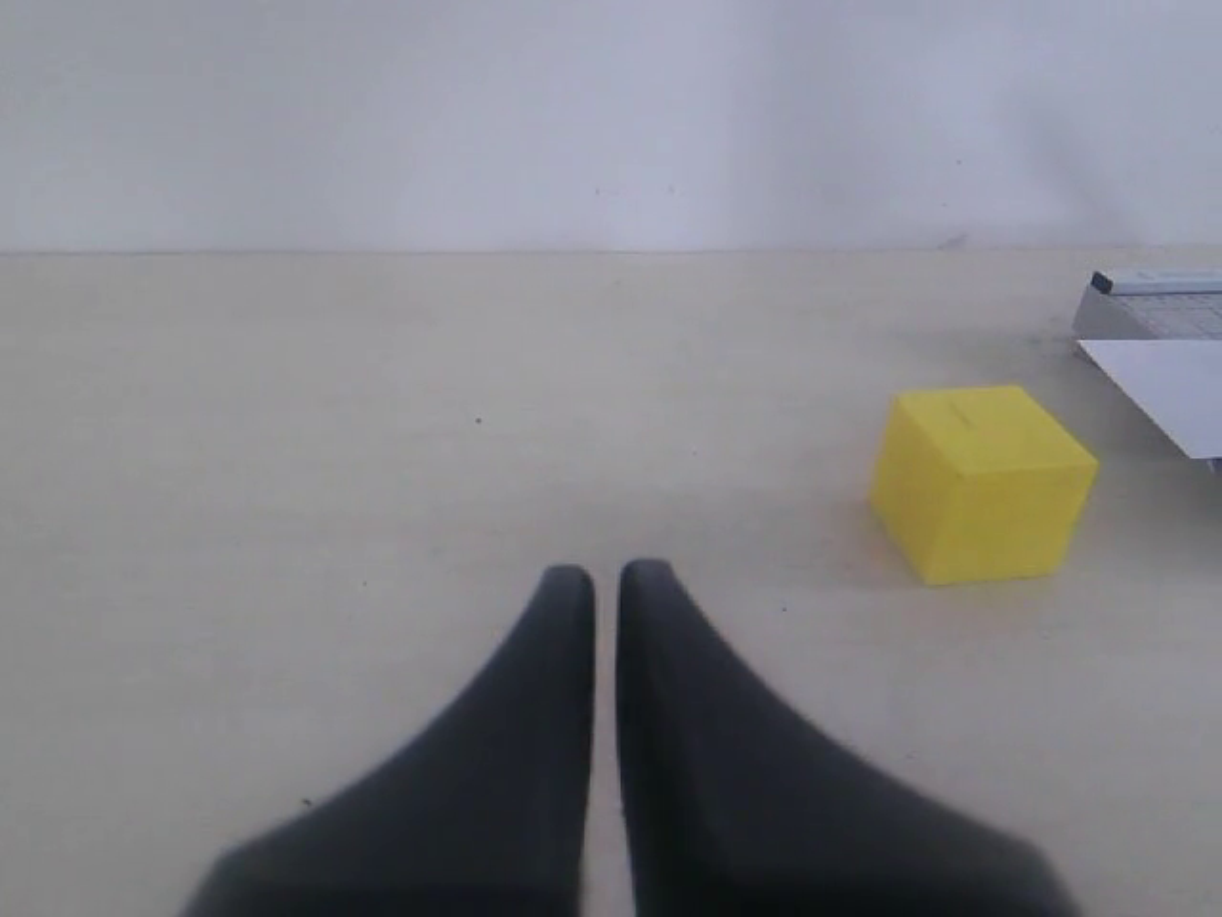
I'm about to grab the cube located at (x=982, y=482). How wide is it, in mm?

91 millimetres

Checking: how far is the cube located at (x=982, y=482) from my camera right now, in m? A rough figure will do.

0.36 metres

